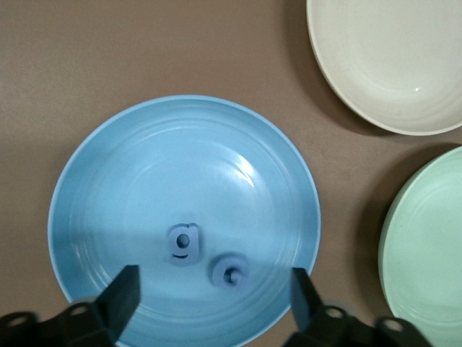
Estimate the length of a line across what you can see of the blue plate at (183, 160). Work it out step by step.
Actual size ≈ 19.4 cm
Edge pixels: (48, 221), (320, 221)
Size in the image = 320 - 48 = 272 px
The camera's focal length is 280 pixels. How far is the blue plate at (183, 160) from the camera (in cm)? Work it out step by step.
Distance from the camera = focal length × actual size / size in the image = 280 × 19.4 / 272 = 20.0 cm
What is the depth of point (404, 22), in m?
0.24
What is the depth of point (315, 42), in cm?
21.1
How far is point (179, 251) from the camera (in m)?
0.22
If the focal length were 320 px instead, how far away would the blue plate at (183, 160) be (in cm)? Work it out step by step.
Distance from the camera = focal length × actual size / size in the image = 320 × 19.4 / 272 = 22.8 cm
